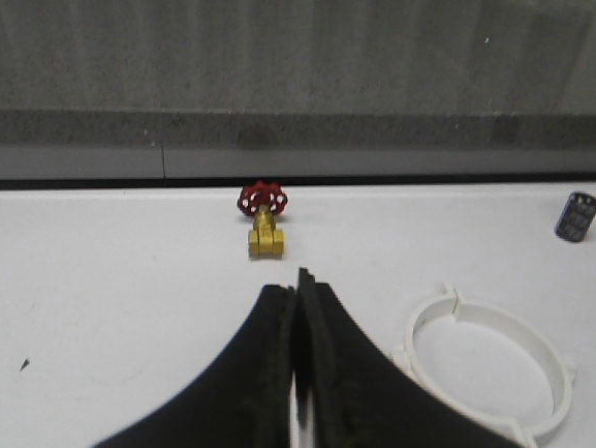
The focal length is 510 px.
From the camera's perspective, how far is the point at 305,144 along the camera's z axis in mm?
557

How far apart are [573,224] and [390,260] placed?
200 mm

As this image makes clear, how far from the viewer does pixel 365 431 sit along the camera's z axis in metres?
0.064

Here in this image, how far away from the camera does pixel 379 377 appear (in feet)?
0.263

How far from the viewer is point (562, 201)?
0.607 metres

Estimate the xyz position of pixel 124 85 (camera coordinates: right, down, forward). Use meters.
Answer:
(-0.183, -0.146, 0.529)

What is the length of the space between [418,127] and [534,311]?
22.1 centimetres

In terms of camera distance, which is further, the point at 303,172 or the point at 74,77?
the point at 303,172

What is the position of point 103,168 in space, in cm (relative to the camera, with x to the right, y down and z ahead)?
(-21.7, -6.2, 56.4)

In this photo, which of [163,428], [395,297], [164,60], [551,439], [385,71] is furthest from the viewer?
[385,71]

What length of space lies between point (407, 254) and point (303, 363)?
423mm

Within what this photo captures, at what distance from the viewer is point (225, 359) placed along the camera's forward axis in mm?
85

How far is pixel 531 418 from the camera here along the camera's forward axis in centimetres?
37.8

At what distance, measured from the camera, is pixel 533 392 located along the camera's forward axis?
1.300 ft

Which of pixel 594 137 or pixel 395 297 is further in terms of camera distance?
pixel 594 137

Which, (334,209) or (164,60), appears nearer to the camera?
(164,60)

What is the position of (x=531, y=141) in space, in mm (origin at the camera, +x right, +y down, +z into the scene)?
(267, -95, 582)

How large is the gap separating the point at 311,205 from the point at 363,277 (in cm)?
12.1

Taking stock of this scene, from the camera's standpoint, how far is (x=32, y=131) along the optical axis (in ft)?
1.691

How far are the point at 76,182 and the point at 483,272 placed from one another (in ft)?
1.464

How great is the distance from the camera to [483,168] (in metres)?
0.626

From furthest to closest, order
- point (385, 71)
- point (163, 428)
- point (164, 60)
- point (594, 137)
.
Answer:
1. point (594, 137)
2. point (385, 71)
3. point (164, 60)
4. point (163, 428)

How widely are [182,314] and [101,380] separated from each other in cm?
8.1
